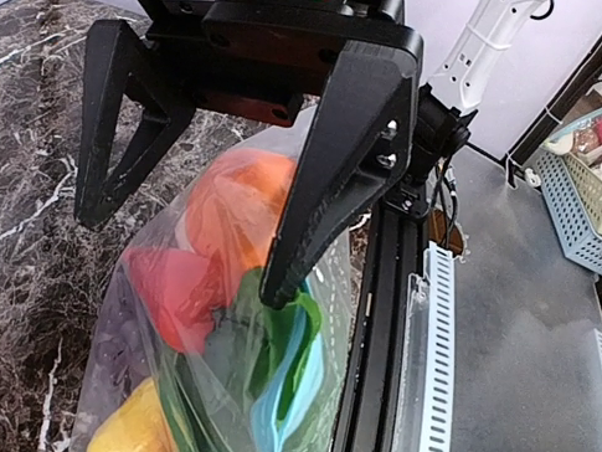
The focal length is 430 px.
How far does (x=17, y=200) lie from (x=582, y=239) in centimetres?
83.7

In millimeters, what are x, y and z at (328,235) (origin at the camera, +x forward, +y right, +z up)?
(139, 9, -3)

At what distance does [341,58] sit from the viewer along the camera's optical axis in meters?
0.112

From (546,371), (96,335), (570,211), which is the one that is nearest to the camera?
(96,335)

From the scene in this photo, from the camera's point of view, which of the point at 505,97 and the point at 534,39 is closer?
the point at 534,39

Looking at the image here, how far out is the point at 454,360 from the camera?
1.433 feet

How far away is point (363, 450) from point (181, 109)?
1.015ft

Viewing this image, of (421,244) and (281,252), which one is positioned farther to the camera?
(421,244)

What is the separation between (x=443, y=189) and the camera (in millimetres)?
628

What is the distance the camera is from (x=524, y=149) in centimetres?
76.1

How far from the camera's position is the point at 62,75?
1.601 feet

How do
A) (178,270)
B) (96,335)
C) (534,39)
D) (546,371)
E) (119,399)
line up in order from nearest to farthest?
(178,270), (119,399), (96,335), (546,371), (534,39)

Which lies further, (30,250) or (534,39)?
(534,39)

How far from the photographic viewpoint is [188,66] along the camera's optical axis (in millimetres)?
171

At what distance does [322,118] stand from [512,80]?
0.735 metres

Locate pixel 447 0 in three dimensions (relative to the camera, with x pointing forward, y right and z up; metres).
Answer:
(0.635, 0.256, 0.385)

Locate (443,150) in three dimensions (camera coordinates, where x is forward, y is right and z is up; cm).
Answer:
(52.9, 18.6, 9.8)

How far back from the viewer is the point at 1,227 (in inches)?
12.88

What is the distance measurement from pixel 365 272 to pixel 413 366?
0.382 ft

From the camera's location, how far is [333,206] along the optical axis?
14.5 centimetres

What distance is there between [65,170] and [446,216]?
0.496 m

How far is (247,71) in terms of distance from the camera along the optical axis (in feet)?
0.533

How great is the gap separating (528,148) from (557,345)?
401mm
